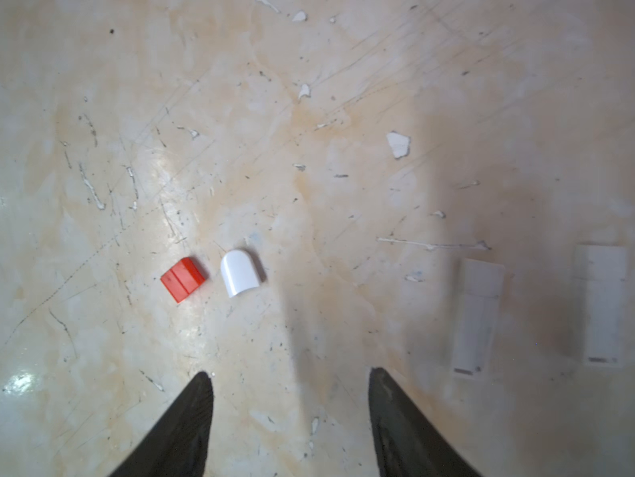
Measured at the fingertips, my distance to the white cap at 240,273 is 5.9 centimeters.
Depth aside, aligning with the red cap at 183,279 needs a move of 5.6 centimeters left and 0.5 centimeters up.
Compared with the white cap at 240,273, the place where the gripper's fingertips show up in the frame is lower.
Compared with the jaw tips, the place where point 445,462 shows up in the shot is lower.
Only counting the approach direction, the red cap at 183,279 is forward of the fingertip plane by 5.2 centimeters.
